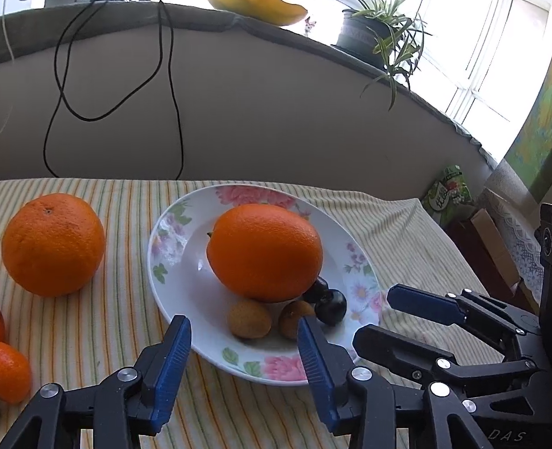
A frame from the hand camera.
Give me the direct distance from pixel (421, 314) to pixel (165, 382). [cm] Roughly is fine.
Roughly 15 cm.
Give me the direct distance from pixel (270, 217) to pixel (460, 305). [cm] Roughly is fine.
Roughly 14 cm.
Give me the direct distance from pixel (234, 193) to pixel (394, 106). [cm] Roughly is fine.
Roughly 48 cm.
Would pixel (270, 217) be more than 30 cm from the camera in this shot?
Nope.
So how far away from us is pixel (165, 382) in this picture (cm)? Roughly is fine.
Roughly 7 cm.
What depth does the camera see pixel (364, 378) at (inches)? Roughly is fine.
Roughly 3 in.
